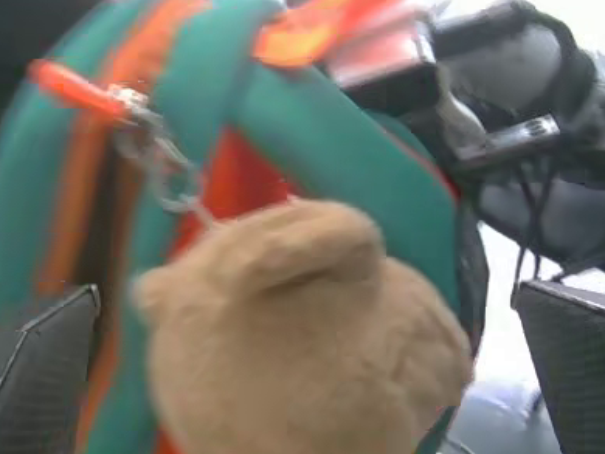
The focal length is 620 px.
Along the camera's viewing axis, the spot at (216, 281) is 11.6 centimeters out.
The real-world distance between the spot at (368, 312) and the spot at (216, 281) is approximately 3.0 centimeters.
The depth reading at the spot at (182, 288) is 12.1 centimeters.
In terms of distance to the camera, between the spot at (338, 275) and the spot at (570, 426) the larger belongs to the spot at (338, 275).
